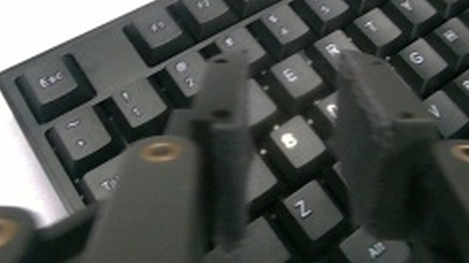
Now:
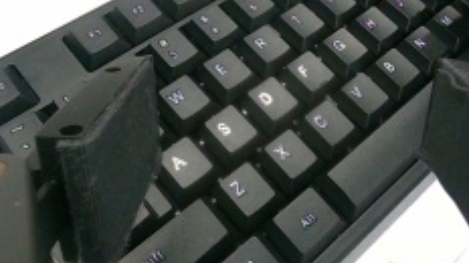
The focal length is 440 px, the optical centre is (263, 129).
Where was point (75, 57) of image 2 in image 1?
[136, 50]
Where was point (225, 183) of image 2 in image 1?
[289, 201]
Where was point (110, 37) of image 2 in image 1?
[173, 31]
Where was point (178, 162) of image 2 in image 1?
hidden
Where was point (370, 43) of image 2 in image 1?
[451, 58]
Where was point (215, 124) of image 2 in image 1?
[280, 135]
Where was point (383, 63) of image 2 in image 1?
[463, 81]
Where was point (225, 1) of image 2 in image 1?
[295, 0]
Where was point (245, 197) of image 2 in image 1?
[311, 218]
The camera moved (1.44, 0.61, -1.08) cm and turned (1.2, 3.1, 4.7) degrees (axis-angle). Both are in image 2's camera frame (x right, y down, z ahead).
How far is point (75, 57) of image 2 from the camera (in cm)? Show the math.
In image 1: (136, 50)
Lens distortion: small
Without the rotation = (136, 50) rotated by (-1.2, -3.1, -4.7) degrees = (104, 70)
Parallax in x = 104 - 75 = 29 px
Pixels from centre = 104 - 263 = -159 px
Depth = (focal length × move right - pixels from centre × move ahead) / parallax = (440 × 1.44 - (-159) × (-1.08)) / 29 = (633.6 - 171.72) / 29 = 461.88 / 29 = 15.9 cm
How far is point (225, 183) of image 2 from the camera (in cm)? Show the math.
In image 1: (289, 201)
Lens distortion: small
Without the rotation = (289, 201) rotated by (-1.2, -3.1, -4.7) degrees = (271, 209)
Parallax in x = 271 - 225 = 46 px
Pixels from centre = 271 - 263 = 8 px
Depth = (focal length × move right - pixels from centre × move ahead) / parallax = (440 × 1.44 - 8 × (-1.08)) / 46 = (633.6 - (-8.64)) / 46 = 642.24 / 46 = 14.0 cm
